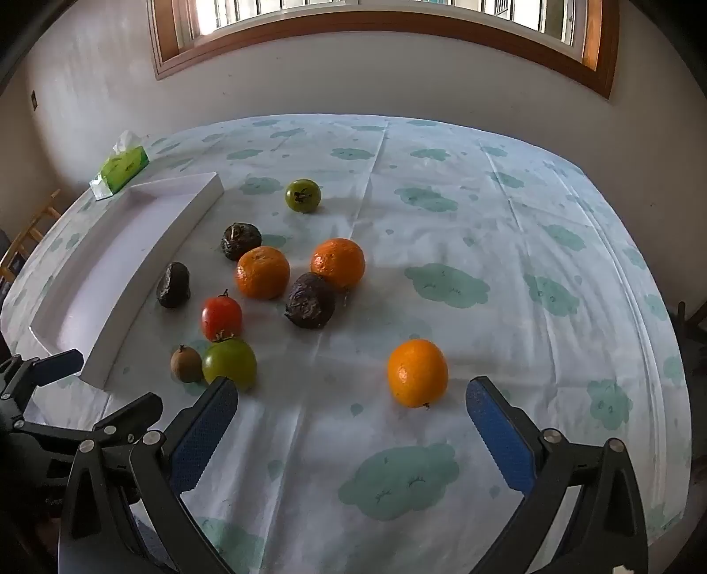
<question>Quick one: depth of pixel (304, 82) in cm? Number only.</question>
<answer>61.2</answer>
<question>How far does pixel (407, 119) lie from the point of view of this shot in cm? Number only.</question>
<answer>48.2</answer>
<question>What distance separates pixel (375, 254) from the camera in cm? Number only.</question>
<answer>23.3</answer>
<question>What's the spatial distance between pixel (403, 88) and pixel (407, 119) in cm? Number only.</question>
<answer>22.1</answer>
